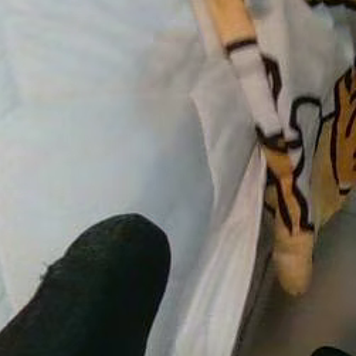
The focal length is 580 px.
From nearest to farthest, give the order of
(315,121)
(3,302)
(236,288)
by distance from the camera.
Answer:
(3,302) < (236,288) < (315,121)

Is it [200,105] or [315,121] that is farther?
[315,121]

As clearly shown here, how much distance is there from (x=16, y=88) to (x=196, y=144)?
0.09 metres

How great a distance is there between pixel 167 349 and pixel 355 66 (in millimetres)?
271

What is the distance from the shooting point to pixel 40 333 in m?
0.07

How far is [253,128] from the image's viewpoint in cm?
31.3

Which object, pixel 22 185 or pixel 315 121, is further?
pixel 315 121

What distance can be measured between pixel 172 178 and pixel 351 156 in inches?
9.82

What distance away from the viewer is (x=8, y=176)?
25.6 centimetres

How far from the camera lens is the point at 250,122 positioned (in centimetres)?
31.1

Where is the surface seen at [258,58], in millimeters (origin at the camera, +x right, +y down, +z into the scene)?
(44, -64, 310)

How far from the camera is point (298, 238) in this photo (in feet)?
1.14

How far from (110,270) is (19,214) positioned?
17.4 cm

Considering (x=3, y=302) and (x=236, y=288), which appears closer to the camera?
(x=3, y=302)

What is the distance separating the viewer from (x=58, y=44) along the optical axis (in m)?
0.29

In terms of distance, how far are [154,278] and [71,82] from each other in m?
0.20

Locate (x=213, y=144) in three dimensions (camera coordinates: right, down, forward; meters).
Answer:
(0.019, -0.017, 0.295)

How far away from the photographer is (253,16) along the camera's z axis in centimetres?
32.0

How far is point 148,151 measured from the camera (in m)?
0.28

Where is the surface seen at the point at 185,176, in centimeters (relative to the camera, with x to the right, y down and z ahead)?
(0.4, 0.0, 28.1)

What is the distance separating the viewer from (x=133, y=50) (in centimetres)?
29.6

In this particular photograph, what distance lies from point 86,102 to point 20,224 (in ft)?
0.22

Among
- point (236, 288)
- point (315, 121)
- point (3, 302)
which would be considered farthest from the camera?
point (315, 121)
